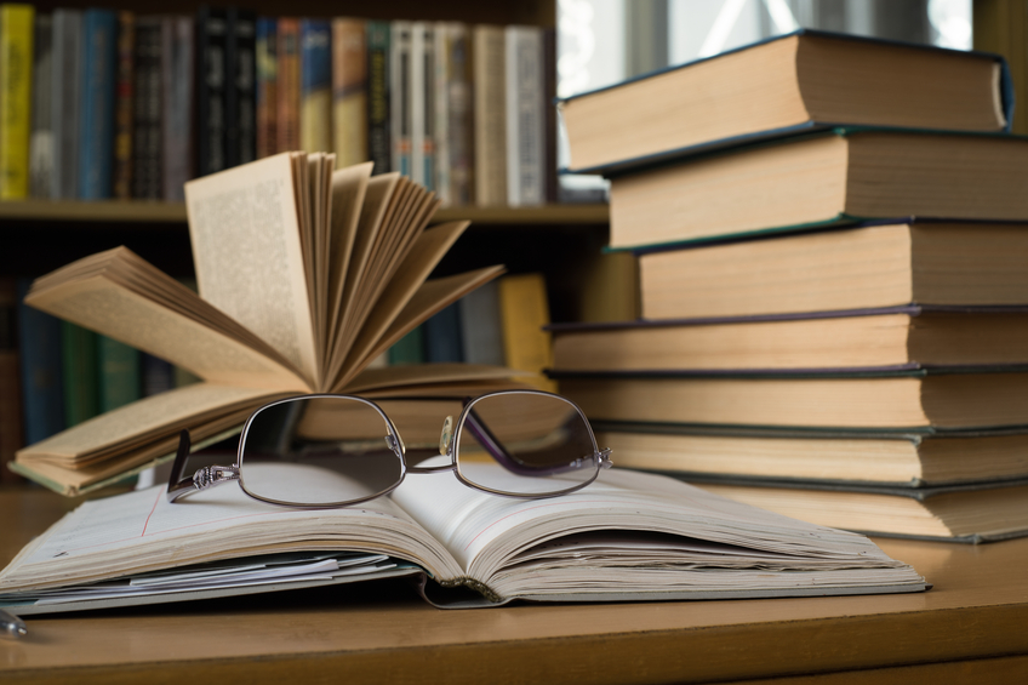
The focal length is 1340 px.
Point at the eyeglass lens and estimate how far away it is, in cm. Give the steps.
Position in the image: (318, 452)
Edges: (240, 454), (393, 452)
Apparent size = sqrt((393 - 240)**2 + (454 - 452)**2) = 153 px
Real size ~ 5.1 cm
Depth = focal length * real size / apparent size = 1340 * 5.1 / 153 = 44.7 cm
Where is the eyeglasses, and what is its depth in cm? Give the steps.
Position in the image: (375, 463)
Edges: (175, 460), (607, 452)
Apparent size = sqrt((607 - 175)**2 + (460 - 452)**2) = 432 px
Real size ~ 13.9 cm
Depth = focal length * real size / apparent size = 1340 * 13.9 / 432 = 43.1 cm
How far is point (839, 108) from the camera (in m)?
0.43
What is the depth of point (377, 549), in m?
0.33
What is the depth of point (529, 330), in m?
0.63
